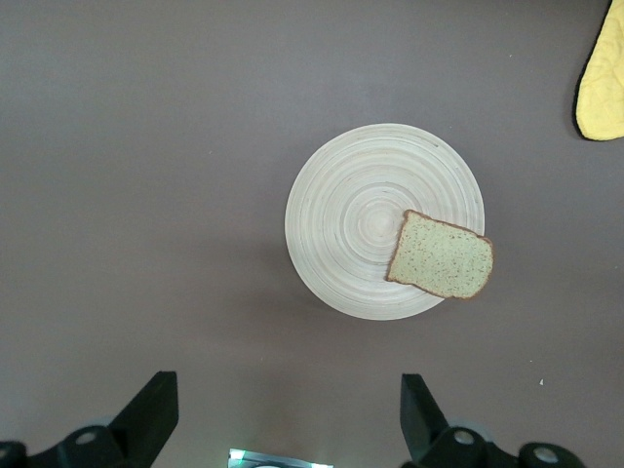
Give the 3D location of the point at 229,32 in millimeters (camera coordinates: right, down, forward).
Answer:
(-128, -307, 561)

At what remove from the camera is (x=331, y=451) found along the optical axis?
681mm

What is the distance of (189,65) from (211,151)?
0.131 meters

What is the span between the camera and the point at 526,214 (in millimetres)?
587

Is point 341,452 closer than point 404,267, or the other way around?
point 404,267

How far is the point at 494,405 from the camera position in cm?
64.8

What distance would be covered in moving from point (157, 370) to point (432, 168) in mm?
579

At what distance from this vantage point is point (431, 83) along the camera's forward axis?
560mm

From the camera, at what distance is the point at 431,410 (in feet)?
0.393

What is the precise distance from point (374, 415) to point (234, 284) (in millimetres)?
339

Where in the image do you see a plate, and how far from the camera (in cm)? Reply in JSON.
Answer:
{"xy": [356, 234], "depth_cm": 59.7}

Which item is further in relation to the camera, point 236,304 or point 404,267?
point 236,304

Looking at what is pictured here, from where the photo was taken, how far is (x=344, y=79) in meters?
0.566

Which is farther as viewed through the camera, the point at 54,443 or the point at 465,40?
the point at 54,443

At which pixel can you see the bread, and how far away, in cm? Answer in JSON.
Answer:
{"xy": [441, 256], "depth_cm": 55.9}

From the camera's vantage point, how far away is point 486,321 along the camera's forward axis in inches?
24.50

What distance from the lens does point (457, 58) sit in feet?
1.809

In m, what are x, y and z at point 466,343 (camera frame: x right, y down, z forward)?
(0.254, 0.177, 0.631)

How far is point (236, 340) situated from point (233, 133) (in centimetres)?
34.7
